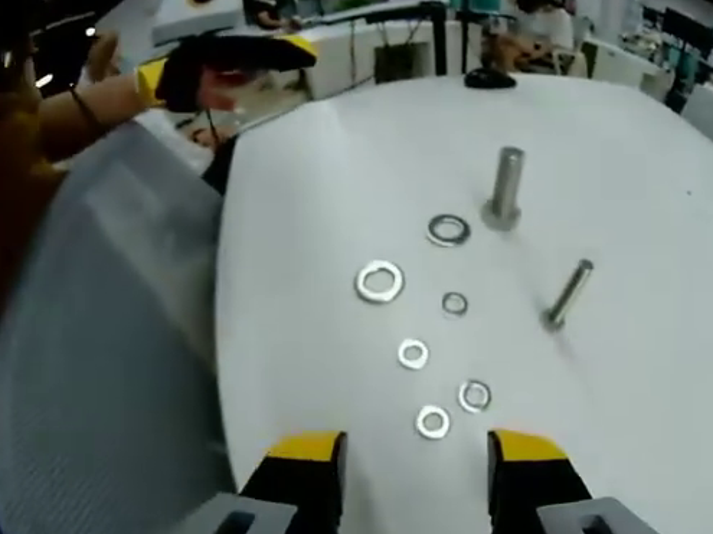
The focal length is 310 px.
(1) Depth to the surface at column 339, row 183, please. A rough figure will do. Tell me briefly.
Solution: Around 31 centimetres.
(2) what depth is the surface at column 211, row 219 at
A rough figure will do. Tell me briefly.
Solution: Estimated at 33 centimetres.
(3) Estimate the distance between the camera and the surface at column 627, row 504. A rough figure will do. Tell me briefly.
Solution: Depth: 8 centimetres.
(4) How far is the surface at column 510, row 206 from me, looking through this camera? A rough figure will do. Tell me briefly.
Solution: The surface at column 510, row 206 sits about 21 centimetres away.
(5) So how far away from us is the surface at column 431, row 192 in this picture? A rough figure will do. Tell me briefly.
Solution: About 27 centimetres.
